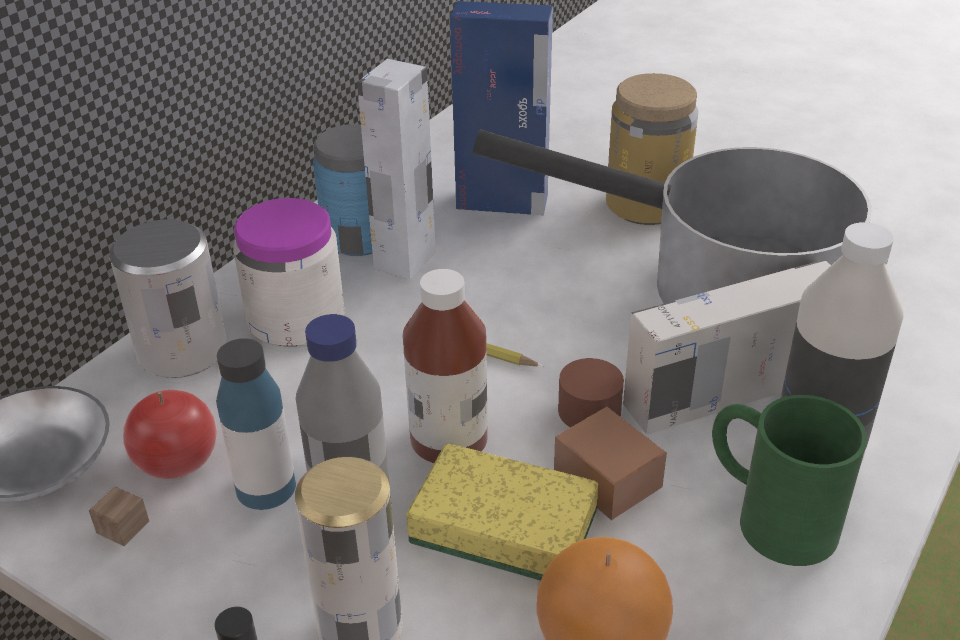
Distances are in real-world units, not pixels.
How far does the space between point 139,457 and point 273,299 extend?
176 millimetres

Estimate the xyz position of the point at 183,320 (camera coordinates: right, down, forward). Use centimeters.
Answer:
(-23.1, 0.0, 86.0)

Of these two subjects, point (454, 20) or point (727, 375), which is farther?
point (454, 20)

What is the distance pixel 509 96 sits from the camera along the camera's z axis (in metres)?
1.00

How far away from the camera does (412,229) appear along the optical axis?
97.3cm

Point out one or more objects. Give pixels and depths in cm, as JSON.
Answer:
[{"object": "box", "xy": [500, 100], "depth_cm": 100.9}]

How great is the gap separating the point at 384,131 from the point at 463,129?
0.455 feet

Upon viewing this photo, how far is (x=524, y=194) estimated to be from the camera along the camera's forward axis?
106.7 centimetres

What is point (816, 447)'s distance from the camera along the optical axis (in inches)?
29.55

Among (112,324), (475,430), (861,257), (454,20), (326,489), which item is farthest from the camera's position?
(112,324)

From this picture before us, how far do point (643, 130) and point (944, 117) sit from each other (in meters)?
0.44

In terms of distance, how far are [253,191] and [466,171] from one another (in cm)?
26.8

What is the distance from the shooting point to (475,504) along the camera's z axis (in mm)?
744

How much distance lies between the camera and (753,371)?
2.759 ft

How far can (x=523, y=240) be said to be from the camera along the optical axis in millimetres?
1045

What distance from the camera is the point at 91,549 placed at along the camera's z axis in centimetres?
75.6

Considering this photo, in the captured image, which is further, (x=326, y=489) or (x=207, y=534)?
(x=207, y=534)

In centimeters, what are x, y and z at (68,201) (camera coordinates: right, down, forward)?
(-36.7, -10.6, 98.3)
